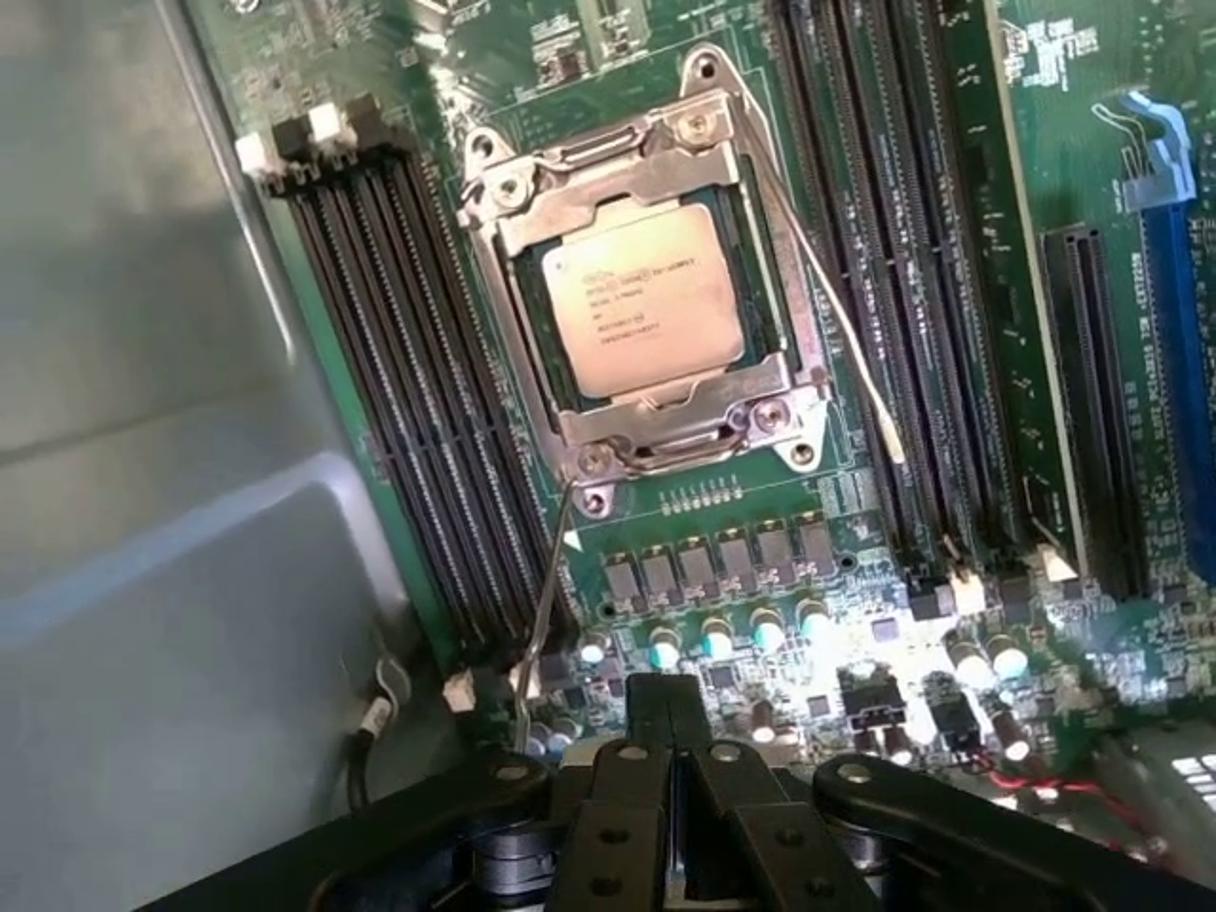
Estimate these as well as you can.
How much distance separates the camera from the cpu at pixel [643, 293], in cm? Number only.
18.1
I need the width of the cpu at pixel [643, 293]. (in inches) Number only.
1.7
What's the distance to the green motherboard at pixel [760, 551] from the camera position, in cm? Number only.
20.0
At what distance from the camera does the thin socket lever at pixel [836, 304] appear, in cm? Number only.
17.7
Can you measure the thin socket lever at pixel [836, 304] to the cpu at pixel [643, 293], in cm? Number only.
4.6
